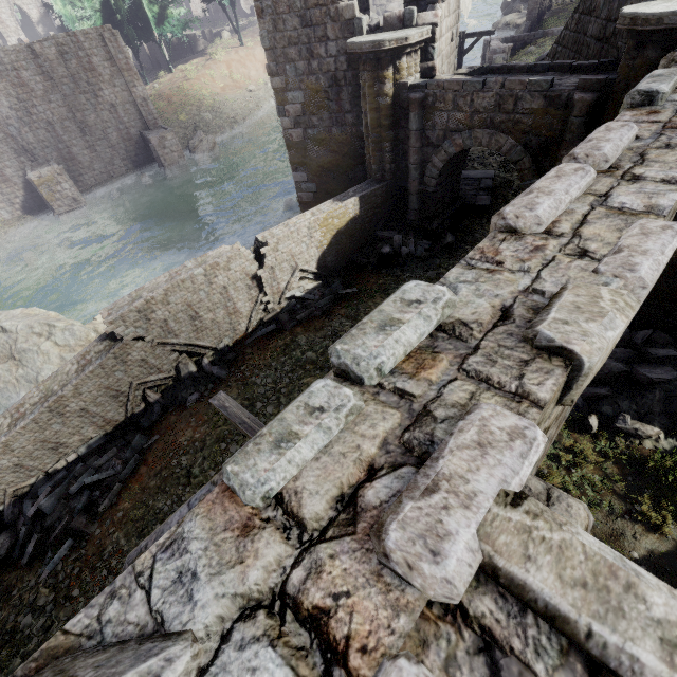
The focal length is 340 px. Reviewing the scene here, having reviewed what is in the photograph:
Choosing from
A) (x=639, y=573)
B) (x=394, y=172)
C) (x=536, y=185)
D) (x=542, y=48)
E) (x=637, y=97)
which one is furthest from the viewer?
(x=542, y=48)

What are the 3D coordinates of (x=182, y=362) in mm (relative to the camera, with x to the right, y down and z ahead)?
(-4897, 747, 10625)

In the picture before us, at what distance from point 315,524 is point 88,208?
36.6 m

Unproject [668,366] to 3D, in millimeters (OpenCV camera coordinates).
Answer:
(7483, 637, 7688)

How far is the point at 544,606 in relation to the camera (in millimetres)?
789

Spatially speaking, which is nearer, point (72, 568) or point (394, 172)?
point (72, 568)

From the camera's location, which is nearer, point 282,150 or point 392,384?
point 392,384

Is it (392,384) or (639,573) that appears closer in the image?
(639,573)

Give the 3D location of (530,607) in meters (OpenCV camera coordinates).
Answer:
(0.46, 0.65, 0.81)

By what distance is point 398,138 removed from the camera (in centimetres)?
1146

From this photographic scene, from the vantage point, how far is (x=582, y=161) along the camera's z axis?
2.37 meters

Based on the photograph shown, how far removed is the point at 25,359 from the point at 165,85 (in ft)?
131

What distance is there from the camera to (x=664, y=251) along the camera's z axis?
1.65 meters

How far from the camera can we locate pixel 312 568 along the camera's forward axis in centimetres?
96

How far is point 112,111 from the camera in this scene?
28.9 m

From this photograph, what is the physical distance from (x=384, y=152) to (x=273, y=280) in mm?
5932

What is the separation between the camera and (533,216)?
6.33 ft

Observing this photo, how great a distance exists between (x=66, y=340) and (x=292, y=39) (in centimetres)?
1440

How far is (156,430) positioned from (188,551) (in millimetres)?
10455

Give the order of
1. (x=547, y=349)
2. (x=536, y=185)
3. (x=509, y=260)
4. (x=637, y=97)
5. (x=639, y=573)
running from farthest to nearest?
(x=637, y=97), (x=536, y=185), (x=509, y=260), (x=547, y=349), (x=639, y=573)

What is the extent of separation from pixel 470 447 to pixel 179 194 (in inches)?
1326

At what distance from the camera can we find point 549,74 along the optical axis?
364 inches

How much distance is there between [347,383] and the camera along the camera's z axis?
1.43 m
